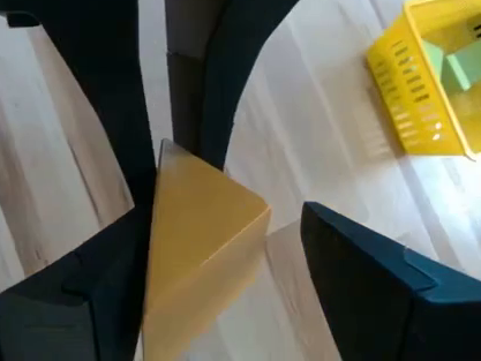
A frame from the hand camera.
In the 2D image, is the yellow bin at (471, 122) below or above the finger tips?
above
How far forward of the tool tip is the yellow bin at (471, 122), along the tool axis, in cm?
about 20.4 cm
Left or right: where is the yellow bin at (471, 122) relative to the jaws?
right
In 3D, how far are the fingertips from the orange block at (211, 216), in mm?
about 21 mm
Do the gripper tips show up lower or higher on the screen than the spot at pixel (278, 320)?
higher
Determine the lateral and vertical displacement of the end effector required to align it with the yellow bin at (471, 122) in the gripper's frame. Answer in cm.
21.6 cm right; 2.8 cm down
